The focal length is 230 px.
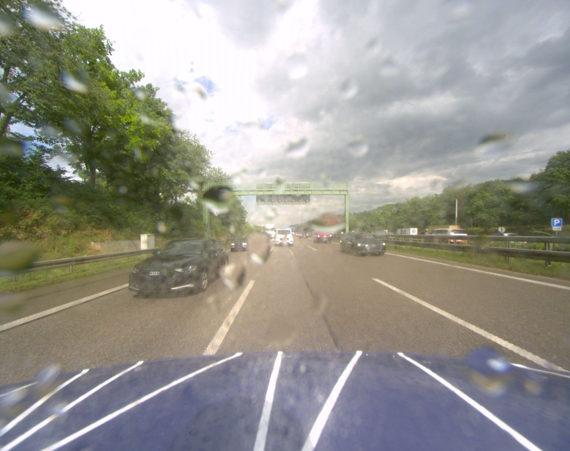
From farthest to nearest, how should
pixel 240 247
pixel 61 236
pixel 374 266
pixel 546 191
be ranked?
pixel 546 191 > pixel 240 247 > pixel 61 236 > pixel 374 266

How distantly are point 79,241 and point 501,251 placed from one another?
71.9 ft

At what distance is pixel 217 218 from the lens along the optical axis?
5592cm

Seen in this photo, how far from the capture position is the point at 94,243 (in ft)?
47.7

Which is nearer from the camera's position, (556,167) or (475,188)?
(556,167)

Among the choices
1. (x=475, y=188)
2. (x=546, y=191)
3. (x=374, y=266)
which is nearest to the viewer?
(x=374, y=266)

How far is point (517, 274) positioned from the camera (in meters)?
7.65

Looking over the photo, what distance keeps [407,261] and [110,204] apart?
21.8 metres

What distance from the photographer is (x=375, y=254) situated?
14.9 m

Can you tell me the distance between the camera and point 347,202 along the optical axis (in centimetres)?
3400

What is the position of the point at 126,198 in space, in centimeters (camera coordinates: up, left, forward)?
(273, 1593, 2326)

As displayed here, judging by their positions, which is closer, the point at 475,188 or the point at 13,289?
the point at 13,289

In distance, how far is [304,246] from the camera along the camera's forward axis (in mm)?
25233

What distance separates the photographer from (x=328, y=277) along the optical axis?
8.14 metres

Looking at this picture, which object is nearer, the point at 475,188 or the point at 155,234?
the point at 155,234

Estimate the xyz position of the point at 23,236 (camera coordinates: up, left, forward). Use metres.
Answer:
(-0.57, 13.32, 11.63)

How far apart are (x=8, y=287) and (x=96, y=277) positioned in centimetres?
268

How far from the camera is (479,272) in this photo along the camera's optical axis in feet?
28.6

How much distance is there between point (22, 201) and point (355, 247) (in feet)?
64.2

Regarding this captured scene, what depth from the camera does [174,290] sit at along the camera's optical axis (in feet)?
17.4

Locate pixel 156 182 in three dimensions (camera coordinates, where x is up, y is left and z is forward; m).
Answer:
(3.95, 11.80, 21.29)

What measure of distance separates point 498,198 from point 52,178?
76416mm

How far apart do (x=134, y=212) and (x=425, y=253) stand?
23760 mm
